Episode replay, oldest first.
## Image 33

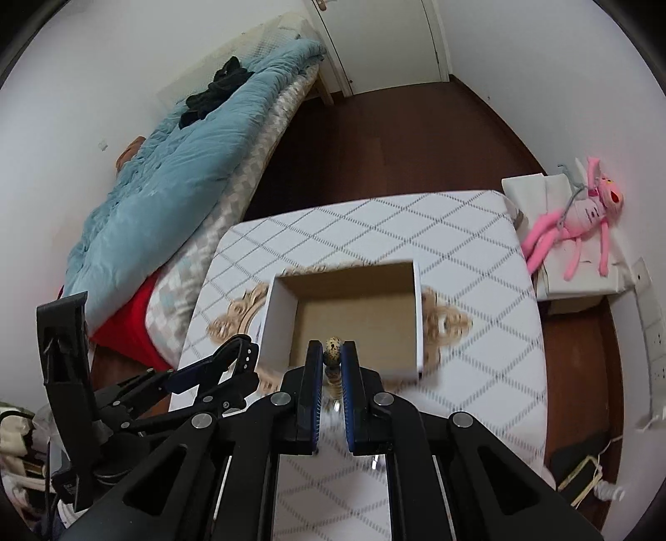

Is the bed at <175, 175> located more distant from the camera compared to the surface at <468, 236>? Yes.
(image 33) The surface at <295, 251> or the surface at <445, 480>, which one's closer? surface at <445, 480>
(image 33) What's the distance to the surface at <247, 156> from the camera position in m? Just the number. 0.710
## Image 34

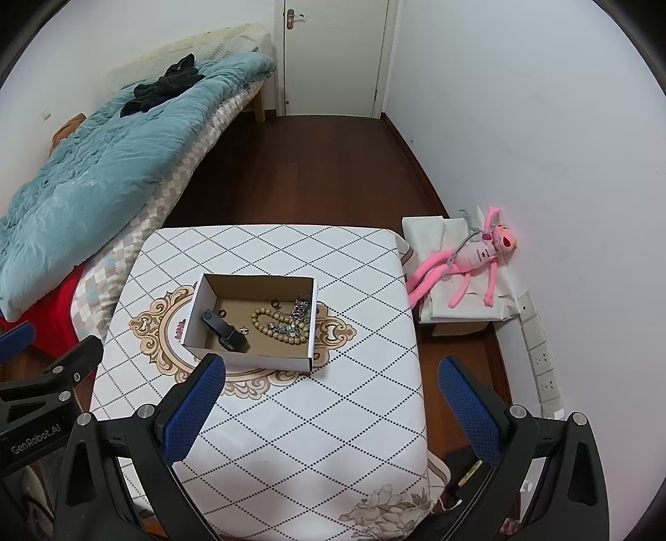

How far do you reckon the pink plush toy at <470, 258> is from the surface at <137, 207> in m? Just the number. 0.998
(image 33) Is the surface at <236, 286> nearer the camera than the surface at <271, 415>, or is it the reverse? surface at <271, 415>
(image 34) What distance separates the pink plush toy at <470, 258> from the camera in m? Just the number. 0.759
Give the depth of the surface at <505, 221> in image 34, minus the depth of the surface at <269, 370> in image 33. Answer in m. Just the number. 0.430
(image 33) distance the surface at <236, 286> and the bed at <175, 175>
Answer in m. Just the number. 0.347
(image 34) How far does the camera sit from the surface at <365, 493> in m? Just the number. 0.264
